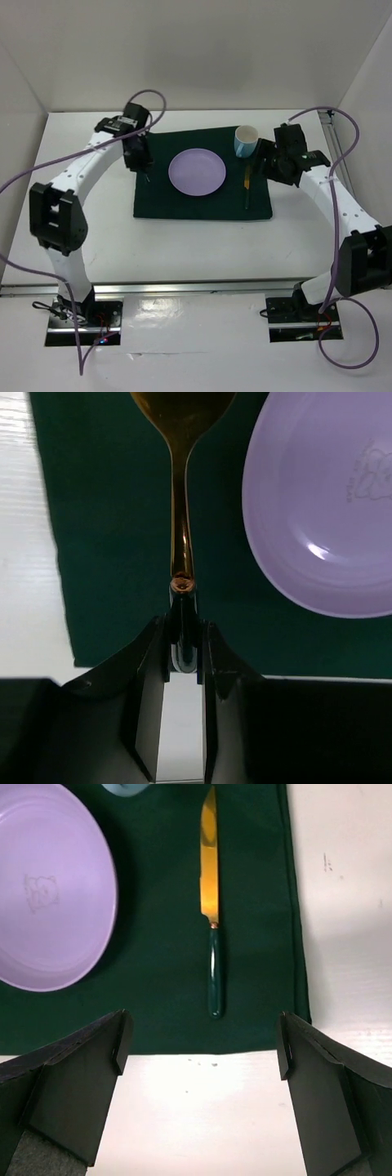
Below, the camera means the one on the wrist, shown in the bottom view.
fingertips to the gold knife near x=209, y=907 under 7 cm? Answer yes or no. No.
